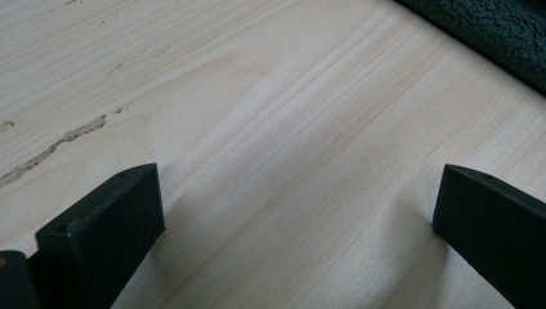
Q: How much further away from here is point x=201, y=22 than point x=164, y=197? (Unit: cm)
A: 4.1
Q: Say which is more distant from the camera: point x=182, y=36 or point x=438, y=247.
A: point x=182, y=36
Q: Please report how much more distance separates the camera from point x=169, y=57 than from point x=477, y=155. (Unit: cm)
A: 2.3
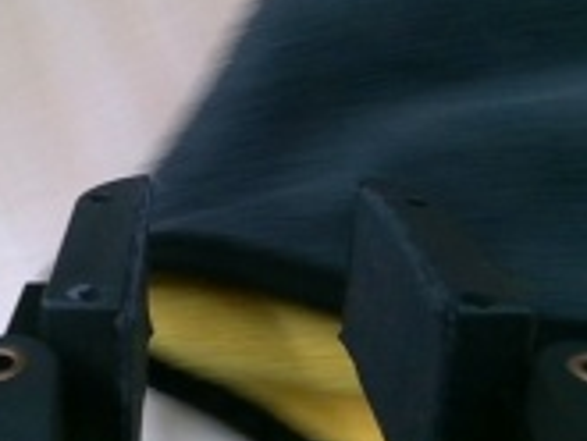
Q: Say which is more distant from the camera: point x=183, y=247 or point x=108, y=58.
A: point x=108, y=58
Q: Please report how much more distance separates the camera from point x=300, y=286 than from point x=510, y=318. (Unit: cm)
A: 7.6
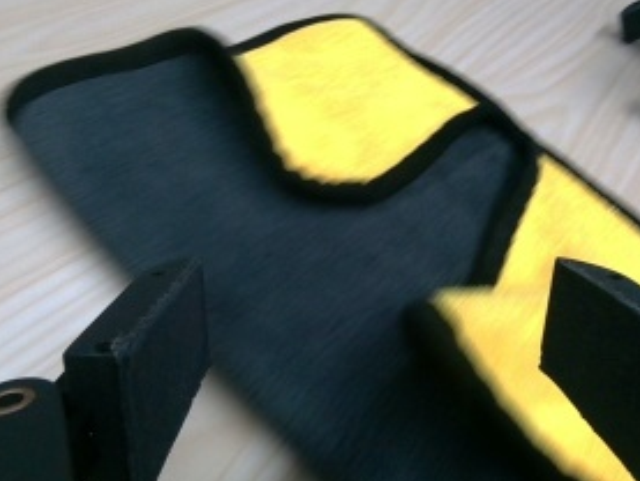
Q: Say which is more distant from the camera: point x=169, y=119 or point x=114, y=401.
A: point x=169, y=119
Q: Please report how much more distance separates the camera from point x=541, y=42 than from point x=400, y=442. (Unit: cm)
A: 17.5
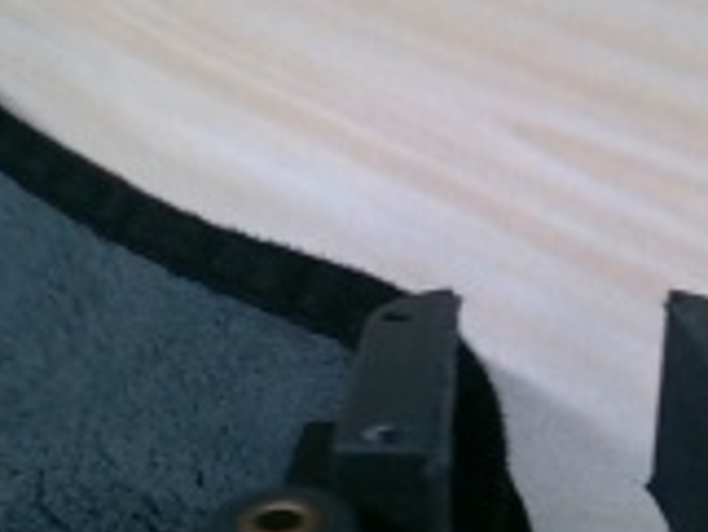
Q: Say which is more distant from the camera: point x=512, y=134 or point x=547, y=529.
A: point x=512, y=134
